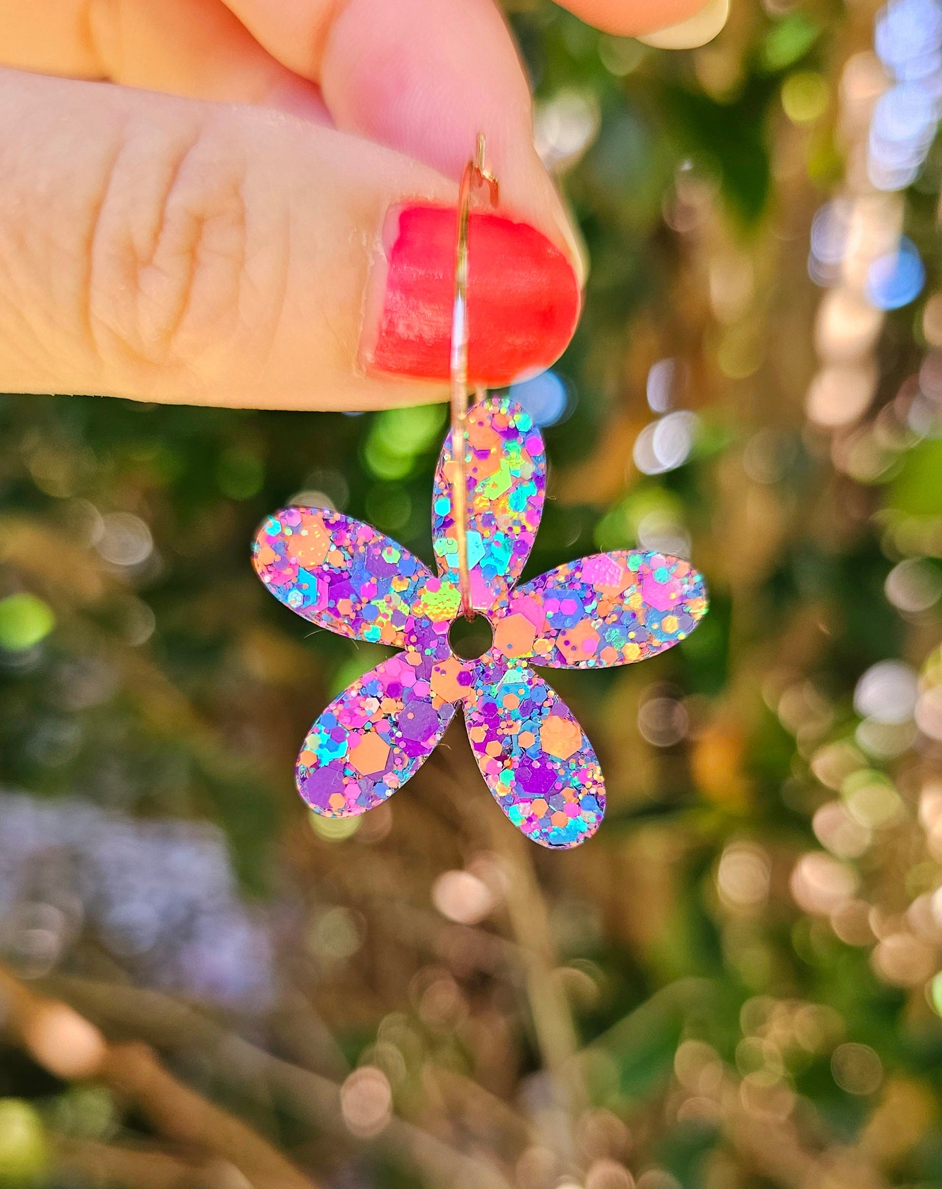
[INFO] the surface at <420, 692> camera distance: 9.7 cm
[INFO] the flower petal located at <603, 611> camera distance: 9.6 cm
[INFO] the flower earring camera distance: 9.7 cm
